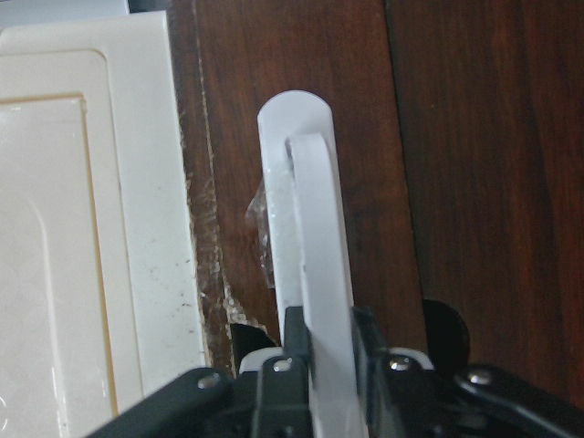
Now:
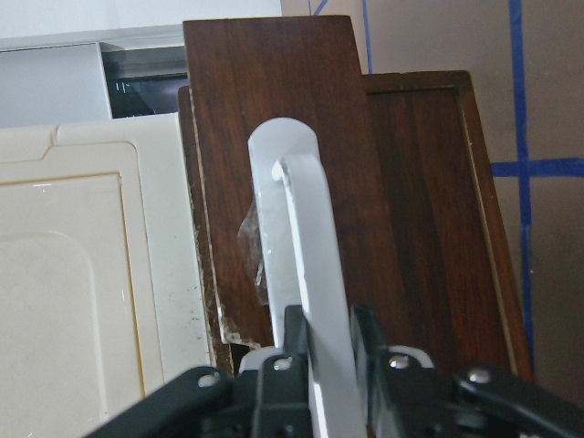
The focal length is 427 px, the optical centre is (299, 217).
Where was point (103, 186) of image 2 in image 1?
[61, 114]
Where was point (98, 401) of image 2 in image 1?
[54, 408]
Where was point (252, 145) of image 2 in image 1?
moved
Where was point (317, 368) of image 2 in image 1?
moved
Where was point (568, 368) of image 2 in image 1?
out of view
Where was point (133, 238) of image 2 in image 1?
[102, 188]
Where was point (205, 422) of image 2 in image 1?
on the gripper
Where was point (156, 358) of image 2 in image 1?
[132, 355]
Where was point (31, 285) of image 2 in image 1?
out of view
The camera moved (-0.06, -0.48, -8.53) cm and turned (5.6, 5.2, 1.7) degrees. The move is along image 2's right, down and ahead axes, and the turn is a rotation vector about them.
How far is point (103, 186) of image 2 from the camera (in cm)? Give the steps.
In image 1: (61, 114)
Lens distortion: small
Without the rotation = (61, 114) rotated by (-5.6, -5.2, -1.7) degrees = (10, 161)
Disparity in x = 10 - 103 = -93 px
Pixels from centre = 10 - 299 = -289 px
Depth = (focal length · move right - pixels from centre · move ahead) / disparity = (427 · (-0.06) - (-289) · (-8.53)) / (-93) = (-25.62 - 2465.17) / (-93) = -2490.79 / (-93) = 26.8 cm
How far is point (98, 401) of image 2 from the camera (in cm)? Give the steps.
In image 1: (54, 408)
Lens distortion: small
Without the rotation = (54, 408) rotated by (-5.6, -5.2, -1.7) degrees = (-9, 483)
Disparity in x = -9 - 98 = -107 px
Pixels from centre = -9 - 299 = -308 px
Depth = (focal length · move right - pixels from centre · move ahead) / disparity = (427 · (-0.06) - (-308) · (-8.53)) / (-107) = (-25.62 - 2627.24) / (-107) = -2652.86 / (-107) = 24.8 cm
